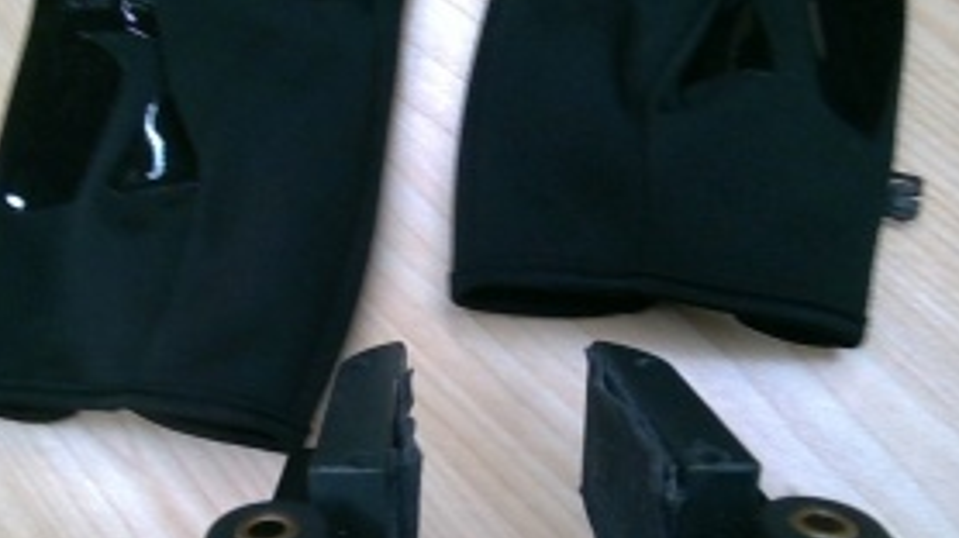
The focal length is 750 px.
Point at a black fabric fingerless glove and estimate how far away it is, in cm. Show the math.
Location: (674, 150)
Edge pixels: (468, 106), (890, 144)
Apparent size = sqrt((890 - 468)^2 + (144 - 106)^2) = 424 px
Physical size ≈ 9.7 cm
Distance = focal length * physical size / apparent size = 750 * 9.7 / 424 = 17.2 cm
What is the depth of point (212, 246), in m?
0.165
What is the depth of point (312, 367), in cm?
16.1
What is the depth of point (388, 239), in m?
0.181
